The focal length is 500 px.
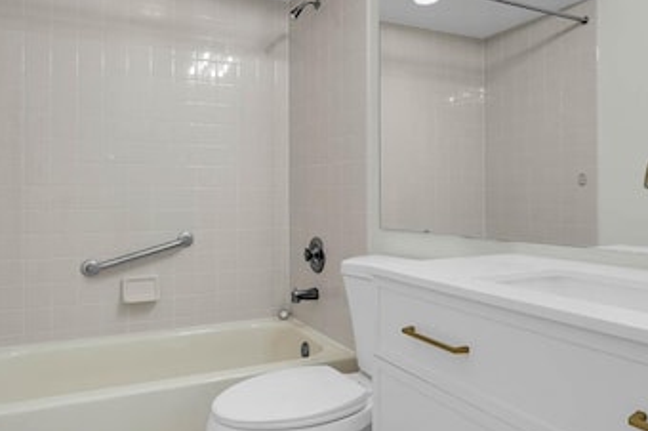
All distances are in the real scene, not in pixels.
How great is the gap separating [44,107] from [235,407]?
1.56m

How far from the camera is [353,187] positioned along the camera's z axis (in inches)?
79.1

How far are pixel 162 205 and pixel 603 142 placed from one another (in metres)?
1.85

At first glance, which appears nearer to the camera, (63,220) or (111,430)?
(111,430)

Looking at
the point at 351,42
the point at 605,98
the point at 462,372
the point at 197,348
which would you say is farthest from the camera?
the point at 197,348

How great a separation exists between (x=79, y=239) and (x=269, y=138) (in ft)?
3.38

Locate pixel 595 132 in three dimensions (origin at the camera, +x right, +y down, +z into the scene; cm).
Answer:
(67, -21, 123)

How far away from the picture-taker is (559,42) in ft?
4.25

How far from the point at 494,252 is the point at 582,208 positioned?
12.1 inches

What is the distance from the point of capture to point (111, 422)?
1.64 m

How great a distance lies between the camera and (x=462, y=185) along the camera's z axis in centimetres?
161

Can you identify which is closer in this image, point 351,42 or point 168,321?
point 351,42

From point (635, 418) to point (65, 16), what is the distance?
2.42 meters

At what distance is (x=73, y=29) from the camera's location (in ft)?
7.03

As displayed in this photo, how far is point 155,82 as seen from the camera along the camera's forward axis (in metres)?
2.30

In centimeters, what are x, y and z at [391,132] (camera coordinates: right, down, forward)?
(25, -32, 186)

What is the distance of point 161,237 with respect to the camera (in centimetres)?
235

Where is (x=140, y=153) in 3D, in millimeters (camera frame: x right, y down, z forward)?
(-868, -297, 2296)

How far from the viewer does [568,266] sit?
1217mm

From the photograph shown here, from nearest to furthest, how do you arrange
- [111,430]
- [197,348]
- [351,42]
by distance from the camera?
[111,430], [351,42], [197,348]

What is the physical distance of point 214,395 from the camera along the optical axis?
1.78 meters

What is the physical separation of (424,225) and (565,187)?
0.53m

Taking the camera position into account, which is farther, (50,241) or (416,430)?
(50,241)
